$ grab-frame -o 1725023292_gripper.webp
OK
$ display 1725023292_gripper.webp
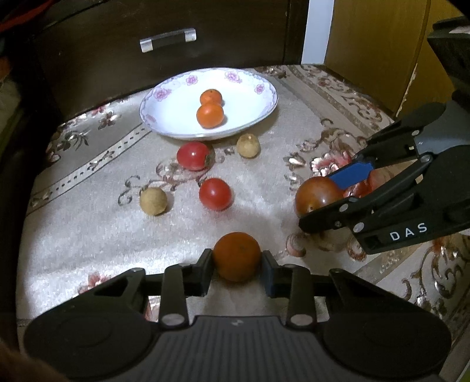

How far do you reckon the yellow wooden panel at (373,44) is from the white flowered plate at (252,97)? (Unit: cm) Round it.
70 centimetres
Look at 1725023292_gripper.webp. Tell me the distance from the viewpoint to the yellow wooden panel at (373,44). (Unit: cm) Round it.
53 centimetres
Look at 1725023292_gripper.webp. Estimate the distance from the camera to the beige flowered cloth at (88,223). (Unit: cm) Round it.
19 centimetres
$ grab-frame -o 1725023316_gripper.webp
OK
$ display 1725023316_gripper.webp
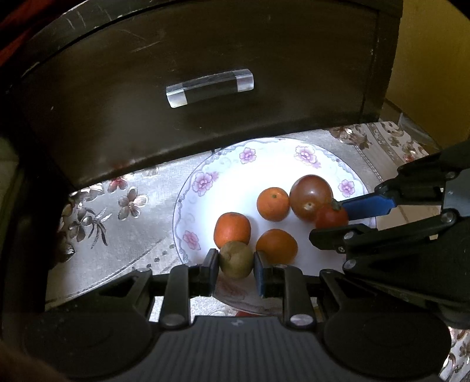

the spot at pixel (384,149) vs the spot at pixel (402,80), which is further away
The spot at pixel (402,80)
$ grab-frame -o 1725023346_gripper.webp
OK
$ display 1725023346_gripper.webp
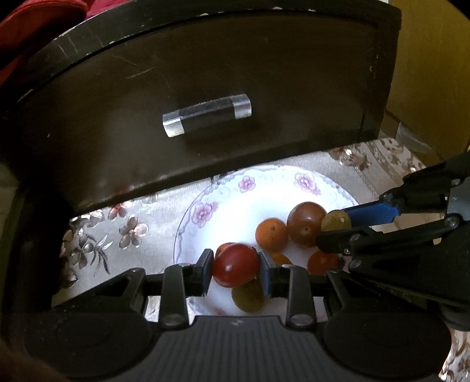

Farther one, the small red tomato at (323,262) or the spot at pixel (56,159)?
The spot at pixel (56,159)
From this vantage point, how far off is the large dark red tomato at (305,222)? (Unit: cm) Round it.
18 centimetres
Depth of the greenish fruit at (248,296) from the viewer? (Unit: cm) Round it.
16 centimetres
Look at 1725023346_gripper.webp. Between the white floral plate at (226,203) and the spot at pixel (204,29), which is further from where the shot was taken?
The white floral plate at (226,203)
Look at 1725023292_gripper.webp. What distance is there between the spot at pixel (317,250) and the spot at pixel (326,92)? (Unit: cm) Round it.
29 centimetres
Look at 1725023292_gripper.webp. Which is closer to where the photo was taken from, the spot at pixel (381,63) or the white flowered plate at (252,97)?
The white flowered plate at (252,97)
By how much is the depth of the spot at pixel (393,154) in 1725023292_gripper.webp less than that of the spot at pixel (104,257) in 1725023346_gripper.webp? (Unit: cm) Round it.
9 centimetres
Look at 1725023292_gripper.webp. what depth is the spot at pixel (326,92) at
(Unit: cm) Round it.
32 centimetres
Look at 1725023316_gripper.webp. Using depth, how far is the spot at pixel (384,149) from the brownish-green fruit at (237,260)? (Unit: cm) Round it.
26 centimetres
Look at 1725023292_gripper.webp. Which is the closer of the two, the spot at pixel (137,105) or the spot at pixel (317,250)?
The spot at pixel (317,250)
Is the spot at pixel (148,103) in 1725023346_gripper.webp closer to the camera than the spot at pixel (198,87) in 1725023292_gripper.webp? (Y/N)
Y
